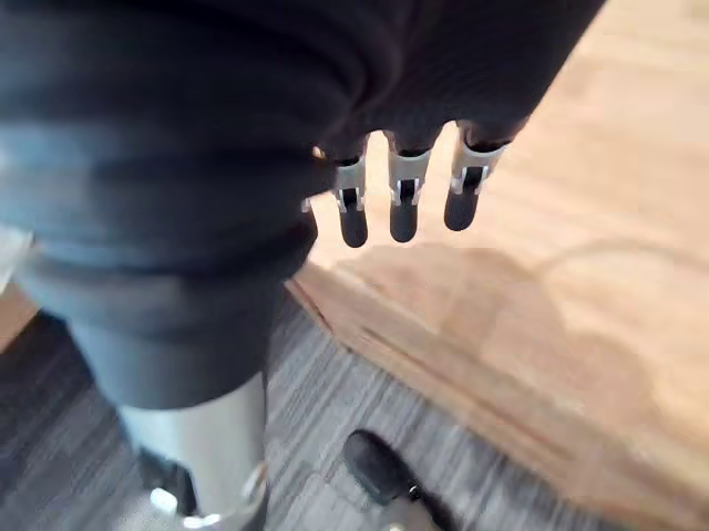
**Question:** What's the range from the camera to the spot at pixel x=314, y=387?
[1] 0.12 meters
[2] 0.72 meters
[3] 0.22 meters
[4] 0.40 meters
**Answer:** 2

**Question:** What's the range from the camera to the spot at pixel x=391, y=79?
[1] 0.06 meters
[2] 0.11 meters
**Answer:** 1

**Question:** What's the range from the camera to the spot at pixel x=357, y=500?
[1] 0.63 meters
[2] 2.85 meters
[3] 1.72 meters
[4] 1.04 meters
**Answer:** 1

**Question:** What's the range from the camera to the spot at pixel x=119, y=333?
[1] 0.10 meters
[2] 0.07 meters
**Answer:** 2

